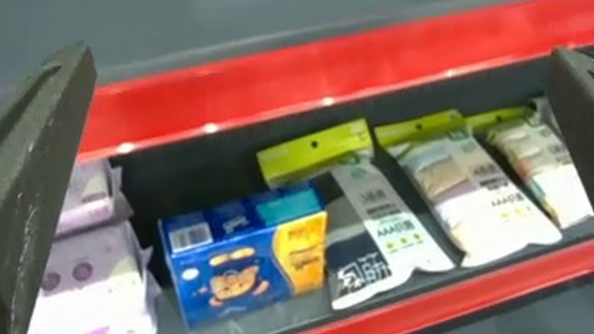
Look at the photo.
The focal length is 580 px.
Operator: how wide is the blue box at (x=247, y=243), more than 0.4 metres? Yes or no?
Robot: No
